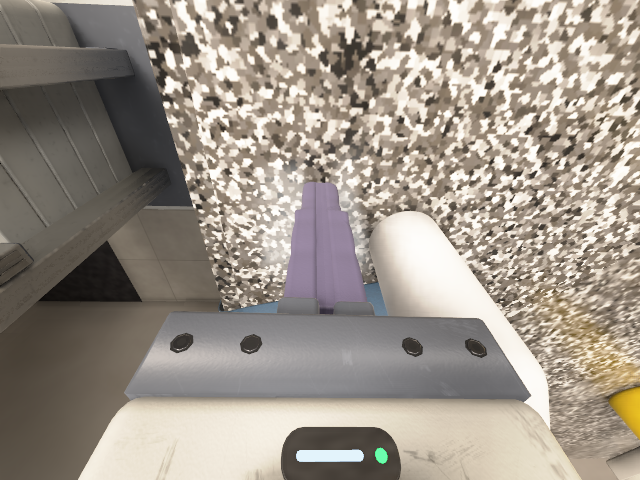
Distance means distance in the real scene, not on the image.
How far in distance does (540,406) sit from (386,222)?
12.1 cm

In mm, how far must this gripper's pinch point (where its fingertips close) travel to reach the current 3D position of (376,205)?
45

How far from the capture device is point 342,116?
0.486ft

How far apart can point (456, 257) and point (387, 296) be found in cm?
4.5

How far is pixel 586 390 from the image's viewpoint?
1.206 ft

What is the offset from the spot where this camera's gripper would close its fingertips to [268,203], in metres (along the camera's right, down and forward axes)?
(-0.037, 0.004, 0.015)

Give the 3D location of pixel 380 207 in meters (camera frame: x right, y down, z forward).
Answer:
(0.044, -0.024, 0.184)

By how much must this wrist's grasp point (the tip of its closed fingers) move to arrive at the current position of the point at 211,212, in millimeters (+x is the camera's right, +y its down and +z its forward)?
(-79, 10, 18)

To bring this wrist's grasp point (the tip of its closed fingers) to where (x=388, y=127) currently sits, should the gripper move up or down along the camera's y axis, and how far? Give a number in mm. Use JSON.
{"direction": "up", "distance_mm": 38}

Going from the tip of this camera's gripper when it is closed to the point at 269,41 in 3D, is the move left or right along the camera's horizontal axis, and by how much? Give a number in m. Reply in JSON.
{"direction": "left", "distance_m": 0.025}

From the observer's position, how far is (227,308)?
24.7 cm

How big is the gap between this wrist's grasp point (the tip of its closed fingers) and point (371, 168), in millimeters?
39

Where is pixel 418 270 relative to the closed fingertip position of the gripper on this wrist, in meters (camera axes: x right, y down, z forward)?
(0.053, 0.047, -0.030)

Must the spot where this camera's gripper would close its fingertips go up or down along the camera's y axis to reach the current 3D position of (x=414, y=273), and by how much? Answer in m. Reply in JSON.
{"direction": "down", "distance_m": 0.048}

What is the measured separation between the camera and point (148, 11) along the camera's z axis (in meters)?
0.120

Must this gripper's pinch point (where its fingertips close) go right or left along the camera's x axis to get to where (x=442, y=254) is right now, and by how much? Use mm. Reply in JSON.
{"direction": "right", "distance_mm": 69}

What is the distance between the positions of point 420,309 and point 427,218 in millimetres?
80

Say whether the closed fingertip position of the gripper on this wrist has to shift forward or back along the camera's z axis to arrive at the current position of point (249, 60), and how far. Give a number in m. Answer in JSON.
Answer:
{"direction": "back", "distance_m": 0.034}

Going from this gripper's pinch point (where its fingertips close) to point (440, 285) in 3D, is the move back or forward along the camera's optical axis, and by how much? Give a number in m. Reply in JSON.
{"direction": "back", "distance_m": 0.042}

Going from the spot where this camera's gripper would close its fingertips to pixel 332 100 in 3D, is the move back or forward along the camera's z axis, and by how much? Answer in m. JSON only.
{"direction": "back", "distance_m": 0.022}
